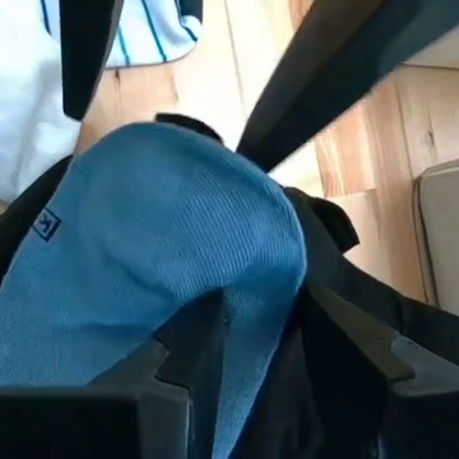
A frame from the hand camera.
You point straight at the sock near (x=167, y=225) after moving 0.023 m left and 0.022 m up.
